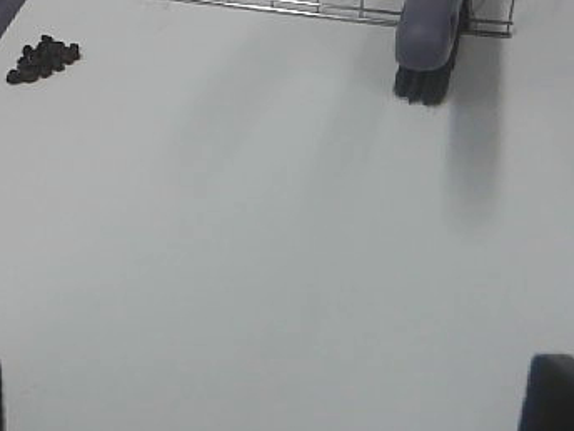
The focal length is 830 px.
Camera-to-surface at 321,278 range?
approximately 46.7 cm

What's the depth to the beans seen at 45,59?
approximately 60.8 cm

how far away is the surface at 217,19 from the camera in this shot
approximately 64.9 cm

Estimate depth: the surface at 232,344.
approximately 43.7 cm

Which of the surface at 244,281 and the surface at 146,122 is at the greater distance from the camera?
the surface at 146,122

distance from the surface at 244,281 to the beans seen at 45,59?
approximately 25.8 cm

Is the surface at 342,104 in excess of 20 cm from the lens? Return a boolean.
true

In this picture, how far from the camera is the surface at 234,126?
approximately 55.9 cm

